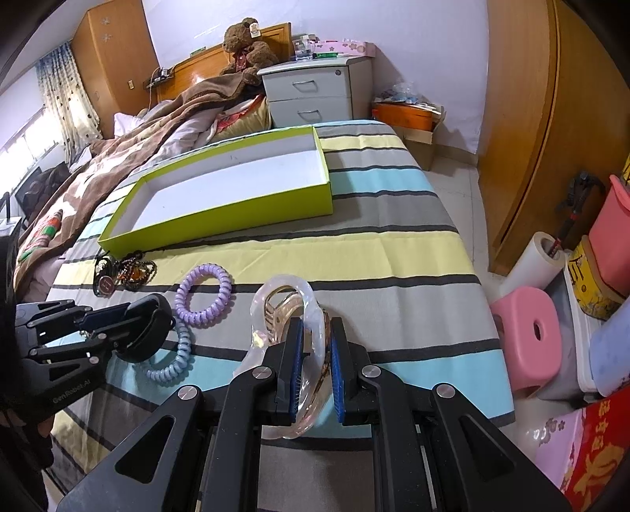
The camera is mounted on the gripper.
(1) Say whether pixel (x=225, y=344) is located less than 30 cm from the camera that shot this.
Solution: yes
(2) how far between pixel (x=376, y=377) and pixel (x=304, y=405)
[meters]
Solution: roughly 0.04 m
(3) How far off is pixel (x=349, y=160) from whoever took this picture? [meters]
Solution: roughly 0.27 m
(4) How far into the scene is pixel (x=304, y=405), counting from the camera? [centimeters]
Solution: roughly 9 cm
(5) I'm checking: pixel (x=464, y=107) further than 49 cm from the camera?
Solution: yes
